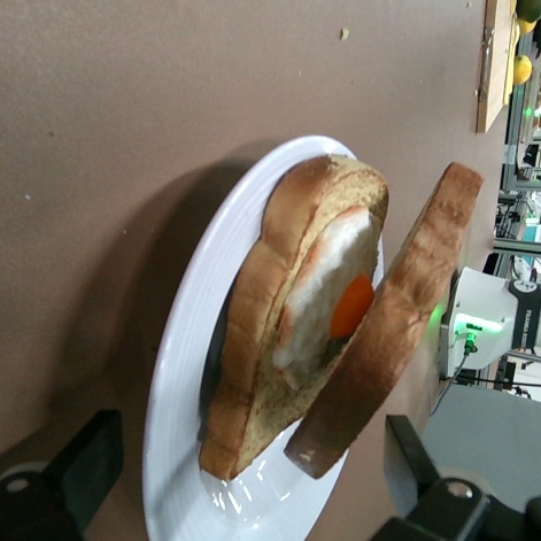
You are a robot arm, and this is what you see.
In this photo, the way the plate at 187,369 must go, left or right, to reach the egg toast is right.
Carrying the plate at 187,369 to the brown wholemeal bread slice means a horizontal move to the right in the frame.
